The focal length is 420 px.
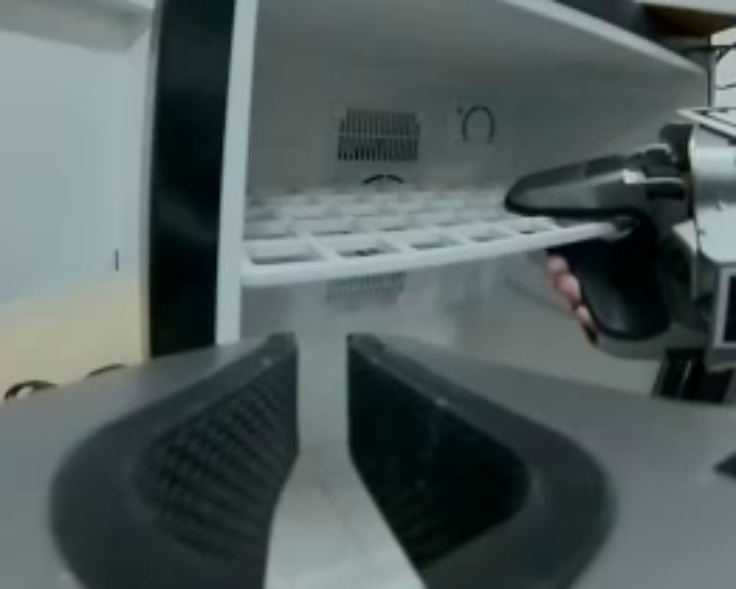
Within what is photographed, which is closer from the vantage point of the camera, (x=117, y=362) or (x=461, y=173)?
(x=461, y=173)

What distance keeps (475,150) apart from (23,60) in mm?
1199

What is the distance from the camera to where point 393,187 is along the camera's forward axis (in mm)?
395

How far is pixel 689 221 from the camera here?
207 millimetres

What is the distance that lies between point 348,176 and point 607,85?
0.847ft

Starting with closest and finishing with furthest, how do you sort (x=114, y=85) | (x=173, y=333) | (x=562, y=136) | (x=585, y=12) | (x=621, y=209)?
(x=173, y=333) < (x=585, y=12) < (x=621, y=209) < (x=562, y=136) < (x=114, y=85)

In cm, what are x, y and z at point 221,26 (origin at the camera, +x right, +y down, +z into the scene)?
(-4.2, -7.4, 9.9)

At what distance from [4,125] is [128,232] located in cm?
66.4

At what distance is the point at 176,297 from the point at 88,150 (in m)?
1.411

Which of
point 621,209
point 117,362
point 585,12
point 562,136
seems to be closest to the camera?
point 585,12

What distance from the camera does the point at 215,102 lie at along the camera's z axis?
0.108 meters

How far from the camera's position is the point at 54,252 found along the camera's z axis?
1160 millimetres

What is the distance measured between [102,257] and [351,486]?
1.354 metres

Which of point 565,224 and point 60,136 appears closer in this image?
point 565,224

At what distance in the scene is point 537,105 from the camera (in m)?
0.414

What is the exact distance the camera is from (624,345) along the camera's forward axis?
0.228 metres

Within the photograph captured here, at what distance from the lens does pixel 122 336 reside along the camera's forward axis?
0.672 metres

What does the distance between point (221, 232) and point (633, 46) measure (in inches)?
10.09

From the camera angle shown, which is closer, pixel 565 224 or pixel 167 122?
pixel 167 122

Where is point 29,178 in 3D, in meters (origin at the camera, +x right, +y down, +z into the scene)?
(-0.968, -0.256, 0.982)

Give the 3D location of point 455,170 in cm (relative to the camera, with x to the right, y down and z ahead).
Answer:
(9.3, -12.4, 42.7)

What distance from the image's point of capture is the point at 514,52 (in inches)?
9.54

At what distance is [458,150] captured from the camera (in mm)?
420
